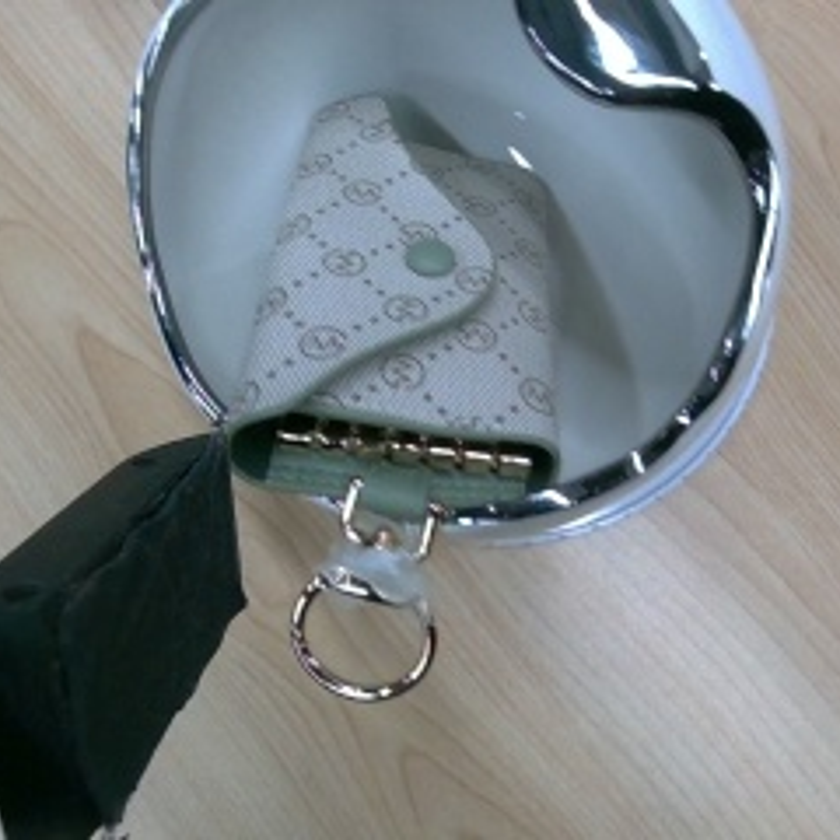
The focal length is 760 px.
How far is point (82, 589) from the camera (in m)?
0.062
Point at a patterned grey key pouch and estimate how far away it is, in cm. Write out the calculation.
Pixel: (393, 418)
Endpoints: (256, 336), (554, 402)
Size in pixels = sqrt((554 - 256)^2 + (402 - 336)^2) = 305 px
Physical size: about 5.8 cm
Depth = focal length * physical size / size in pixels = 760 * 5.8 / 305 = 14.5 cm
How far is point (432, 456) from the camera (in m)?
0.148
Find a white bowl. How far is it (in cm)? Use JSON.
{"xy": [610, 92], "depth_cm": 12.2}
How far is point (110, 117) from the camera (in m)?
0.234
